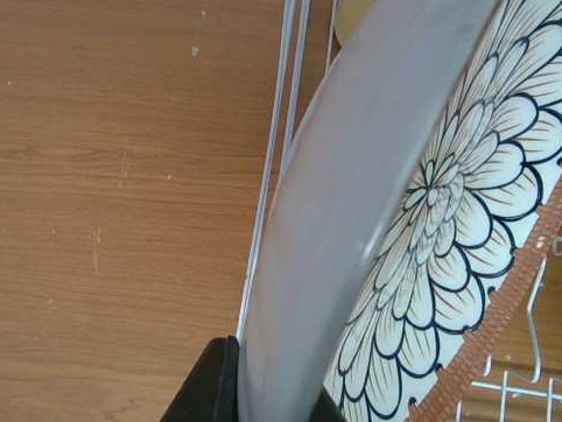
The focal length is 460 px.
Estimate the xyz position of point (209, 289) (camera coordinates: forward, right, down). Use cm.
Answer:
(35.2, -5.6, 6.1)

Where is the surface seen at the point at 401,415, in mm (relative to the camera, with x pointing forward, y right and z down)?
(180, 46, 79)

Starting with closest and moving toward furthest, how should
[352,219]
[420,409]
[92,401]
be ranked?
[352,219], [420,409], [92,401]

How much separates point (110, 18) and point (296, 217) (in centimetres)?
37.1

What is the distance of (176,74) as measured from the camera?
1.211 feet

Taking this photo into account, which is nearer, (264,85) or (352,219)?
(352,219)

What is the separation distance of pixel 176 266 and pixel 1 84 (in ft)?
0.709

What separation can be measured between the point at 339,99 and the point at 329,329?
3.5cm

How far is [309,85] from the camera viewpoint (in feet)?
1.216

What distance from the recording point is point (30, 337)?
344 millimetres

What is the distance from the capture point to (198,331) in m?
0.349

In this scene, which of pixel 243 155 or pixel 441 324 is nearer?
pixel 441 324

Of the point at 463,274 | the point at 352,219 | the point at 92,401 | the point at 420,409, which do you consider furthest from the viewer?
the point at 92,401

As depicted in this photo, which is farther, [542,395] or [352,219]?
[542,395]

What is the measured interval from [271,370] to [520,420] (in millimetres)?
352

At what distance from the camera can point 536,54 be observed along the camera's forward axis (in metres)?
0.177

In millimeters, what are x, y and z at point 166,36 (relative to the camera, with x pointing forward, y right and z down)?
(372, -96, -146)

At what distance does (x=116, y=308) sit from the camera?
1.144ft

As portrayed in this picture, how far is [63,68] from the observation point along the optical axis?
367 mm

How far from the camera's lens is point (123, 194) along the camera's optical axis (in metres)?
0.358

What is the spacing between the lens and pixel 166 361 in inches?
13.63

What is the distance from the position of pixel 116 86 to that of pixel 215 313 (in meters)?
0.202

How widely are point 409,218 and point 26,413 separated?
0.329 meters
